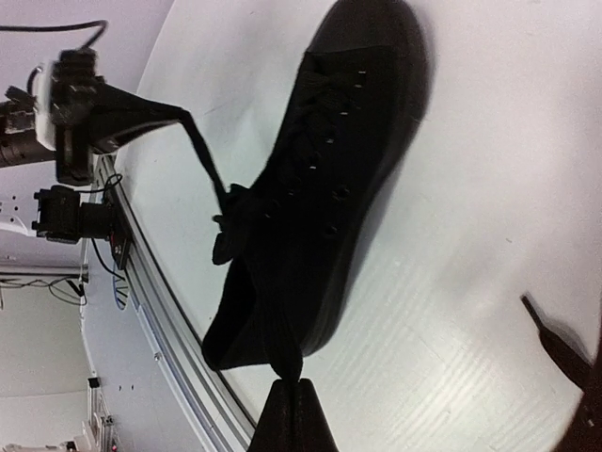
1. What depth does the camera see the surface at (x=80, y=69) at? In millimeters, please. Just the number.
139
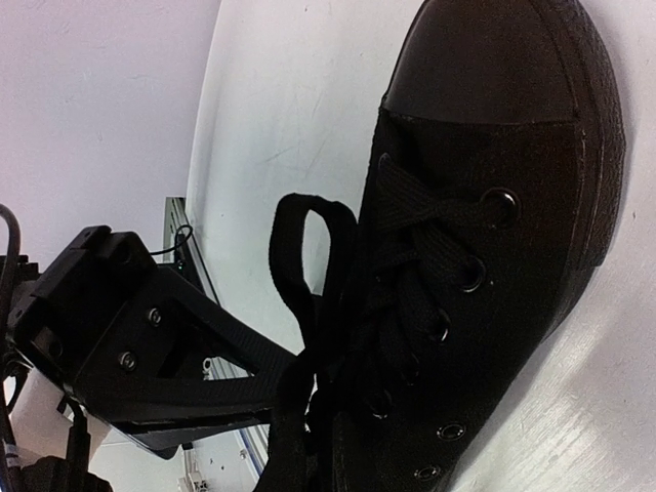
2. What depth does the camera see the surface at (x=497, y=439) at? In millimeters, please. Just the number.
110
